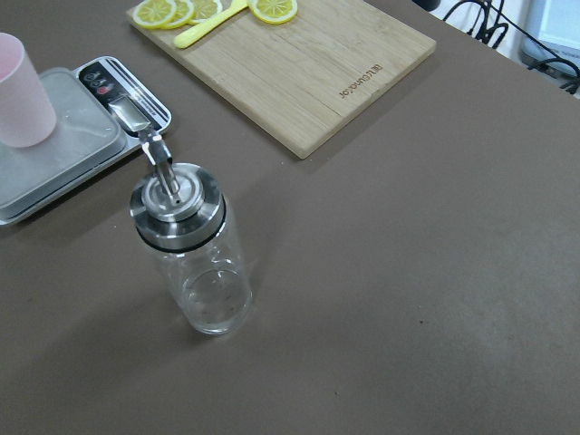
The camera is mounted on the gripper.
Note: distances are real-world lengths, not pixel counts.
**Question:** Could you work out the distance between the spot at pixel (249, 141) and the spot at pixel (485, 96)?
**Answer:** roughly 28.3 cm

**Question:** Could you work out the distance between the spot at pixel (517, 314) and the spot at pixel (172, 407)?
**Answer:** roughly 30.2 cm

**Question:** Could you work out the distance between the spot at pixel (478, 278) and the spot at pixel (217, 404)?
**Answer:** roughly 25.3 cm

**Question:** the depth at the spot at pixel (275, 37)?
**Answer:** roughly 52.4 cm

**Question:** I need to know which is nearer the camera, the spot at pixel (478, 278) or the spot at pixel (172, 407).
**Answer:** the spot at pixel (172, 407)

